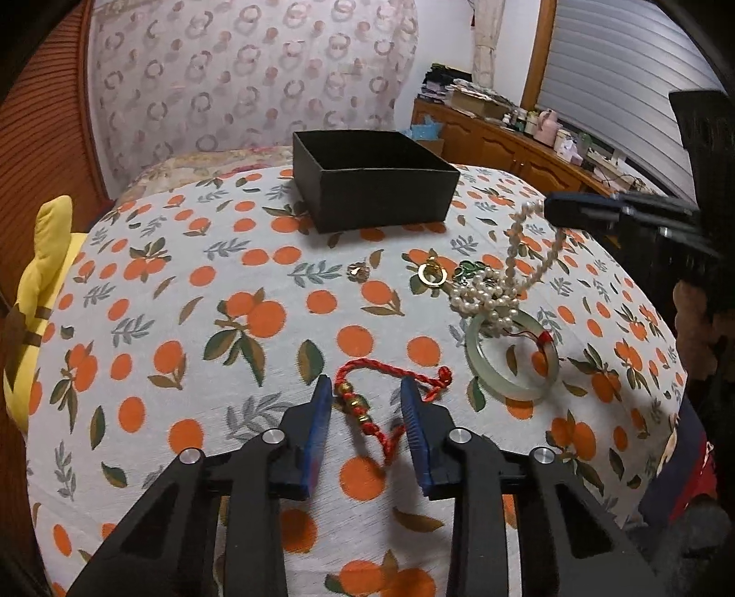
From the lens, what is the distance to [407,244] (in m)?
0.230

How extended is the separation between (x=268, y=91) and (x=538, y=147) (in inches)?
68.33

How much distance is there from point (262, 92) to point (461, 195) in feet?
6.235

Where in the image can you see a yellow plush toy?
(40, 284)

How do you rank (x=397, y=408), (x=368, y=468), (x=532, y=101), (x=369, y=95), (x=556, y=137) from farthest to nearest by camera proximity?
(x=369, y=95)
(x=532, y=101)
(x=556, y=137)
(x=397, y=408)
(x=368, y=468)

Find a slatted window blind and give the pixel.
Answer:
(619, 79)

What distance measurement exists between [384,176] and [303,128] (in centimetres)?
201.4

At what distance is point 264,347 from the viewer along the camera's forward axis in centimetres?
14.9

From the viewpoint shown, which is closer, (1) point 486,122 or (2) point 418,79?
(1) point 486,122

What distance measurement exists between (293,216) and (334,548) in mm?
246

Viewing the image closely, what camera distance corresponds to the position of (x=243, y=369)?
13.9 cm

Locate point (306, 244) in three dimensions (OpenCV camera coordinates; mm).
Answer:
(-47, -52, 212)

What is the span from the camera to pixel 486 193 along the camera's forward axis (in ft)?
1.130

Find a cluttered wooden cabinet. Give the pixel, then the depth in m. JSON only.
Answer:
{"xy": [515, 141], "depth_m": 1.210}

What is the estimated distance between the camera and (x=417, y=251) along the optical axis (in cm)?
22.4

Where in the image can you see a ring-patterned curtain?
[253,79]

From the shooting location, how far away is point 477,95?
1.276 meters

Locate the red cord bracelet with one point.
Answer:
(390,391)

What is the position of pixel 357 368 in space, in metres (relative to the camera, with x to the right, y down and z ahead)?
(-0.005, 0.030, 0.150)

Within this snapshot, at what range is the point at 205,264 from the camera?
187mm

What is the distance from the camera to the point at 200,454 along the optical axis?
0.212 feet

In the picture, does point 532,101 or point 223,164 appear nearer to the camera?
point 223,164
